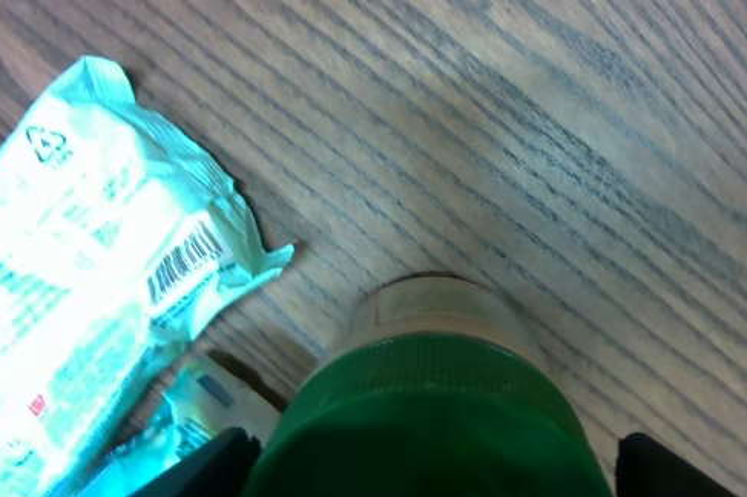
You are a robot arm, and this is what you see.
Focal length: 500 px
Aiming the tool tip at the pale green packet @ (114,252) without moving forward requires 9.2 cm left and 2.1 cm up.
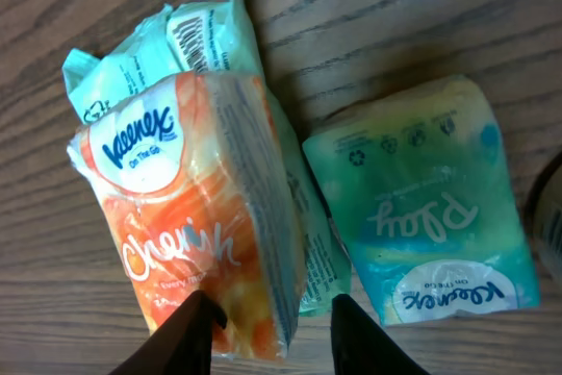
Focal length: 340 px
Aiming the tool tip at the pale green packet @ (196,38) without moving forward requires 2.6 cm left and 7.0 cm up.
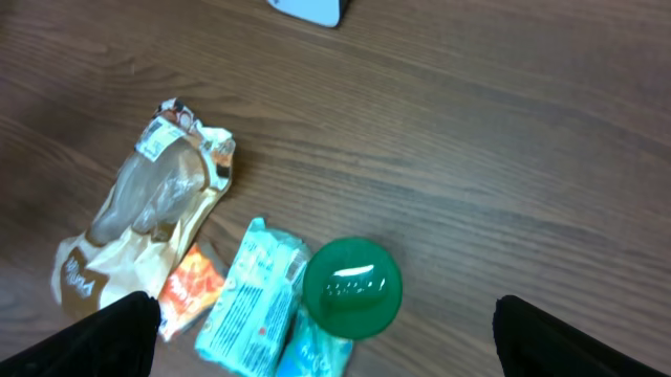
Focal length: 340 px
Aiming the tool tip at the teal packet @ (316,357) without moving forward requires 1.3 cm left and 15.6 cm down.
